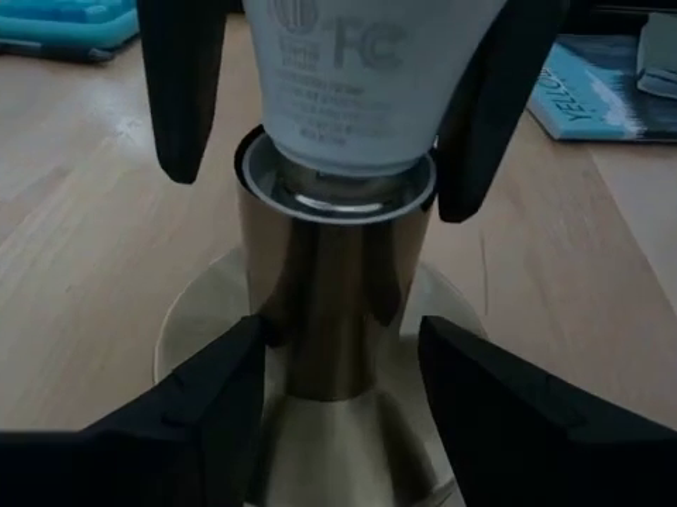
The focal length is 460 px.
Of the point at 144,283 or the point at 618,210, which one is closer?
the point at 144,283

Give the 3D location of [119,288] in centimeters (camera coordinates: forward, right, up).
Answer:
(16.5, -8.3, -1.3)

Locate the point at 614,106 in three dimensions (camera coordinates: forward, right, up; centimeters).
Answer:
(27.2, 15.6, 8.4)

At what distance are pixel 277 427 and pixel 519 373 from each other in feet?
0.21

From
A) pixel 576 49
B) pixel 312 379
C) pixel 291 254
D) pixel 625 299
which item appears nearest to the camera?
pixel 291 254

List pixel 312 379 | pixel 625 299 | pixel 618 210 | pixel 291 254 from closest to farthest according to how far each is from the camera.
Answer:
pixel 291 254
pixel 312 379
pixel 625 299
pixel 618 210

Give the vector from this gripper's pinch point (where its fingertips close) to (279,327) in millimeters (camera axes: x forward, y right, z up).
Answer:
(-11, -14, 4)

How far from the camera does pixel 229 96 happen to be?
290mm

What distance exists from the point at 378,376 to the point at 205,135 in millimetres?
74

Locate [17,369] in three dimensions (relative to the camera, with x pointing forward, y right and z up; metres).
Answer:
(0.137, -0.103, -0.037)

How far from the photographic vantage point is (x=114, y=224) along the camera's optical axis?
7.52 inches

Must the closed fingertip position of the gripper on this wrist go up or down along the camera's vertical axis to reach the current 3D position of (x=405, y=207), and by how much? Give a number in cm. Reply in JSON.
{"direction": "up", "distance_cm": 2.8}

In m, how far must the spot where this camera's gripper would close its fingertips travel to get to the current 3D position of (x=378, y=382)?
0.02

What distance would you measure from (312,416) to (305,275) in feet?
0.15

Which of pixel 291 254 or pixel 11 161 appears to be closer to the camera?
pixel 291 254

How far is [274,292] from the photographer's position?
9.3 cm

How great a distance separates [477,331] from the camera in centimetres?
16.0

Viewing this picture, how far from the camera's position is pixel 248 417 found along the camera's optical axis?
0.08 m

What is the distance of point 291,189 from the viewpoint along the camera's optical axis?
0.271 ft

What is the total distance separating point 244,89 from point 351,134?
0.827 feet

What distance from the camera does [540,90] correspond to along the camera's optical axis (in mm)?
281

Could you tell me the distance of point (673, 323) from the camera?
0.577ft

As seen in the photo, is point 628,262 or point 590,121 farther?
point 590,121

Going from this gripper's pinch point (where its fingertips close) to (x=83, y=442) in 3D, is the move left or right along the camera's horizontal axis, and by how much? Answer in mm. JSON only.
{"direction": "left", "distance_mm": 21}

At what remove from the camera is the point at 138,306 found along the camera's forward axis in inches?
6.29

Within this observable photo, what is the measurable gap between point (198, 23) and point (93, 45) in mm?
286

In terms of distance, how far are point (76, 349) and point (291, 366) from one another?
85mm
